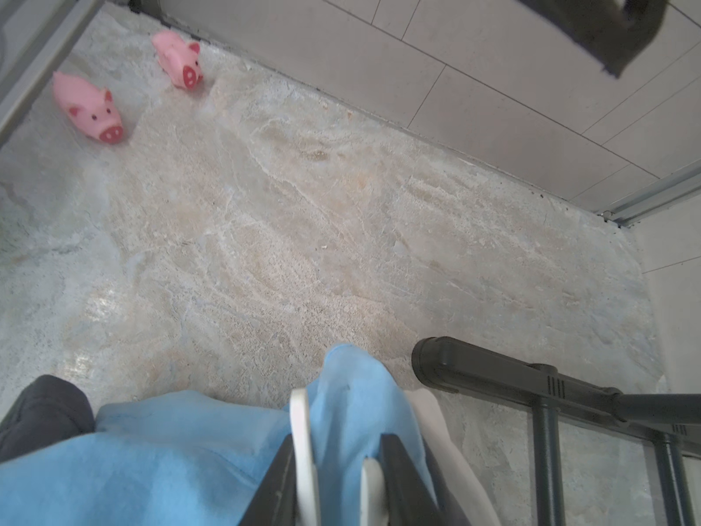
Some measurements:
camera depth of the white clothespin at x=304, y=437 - 78mm
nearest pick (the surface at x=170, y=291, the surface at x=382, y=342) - the surface at x=170, y=291
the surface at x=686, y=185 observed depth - 417mm
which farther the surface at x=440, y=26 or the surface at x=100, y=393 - the surface at x=440, y=26
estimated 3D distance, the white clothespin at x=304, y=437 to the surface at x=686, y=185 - 589mm
